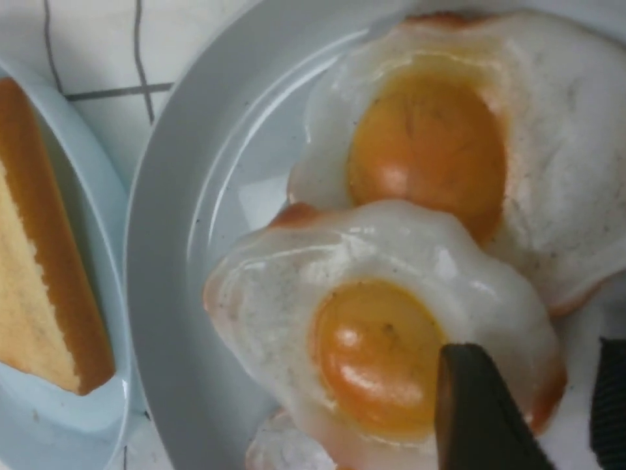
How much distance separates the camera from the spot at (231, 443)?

7.7 inches

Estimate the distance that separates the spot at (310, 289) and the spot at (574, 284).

2.3 inches

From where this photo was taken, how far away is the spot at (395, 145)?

5.0 inches

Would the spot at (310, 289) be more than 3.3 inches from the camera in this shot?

yes

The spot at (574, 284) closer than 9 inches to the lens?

yes

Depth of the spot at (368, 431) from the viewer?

5.7 inches

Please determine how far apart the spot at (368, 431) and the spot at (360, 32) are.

3.7 inches

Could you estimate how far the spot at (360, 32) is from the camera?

5.2 inches

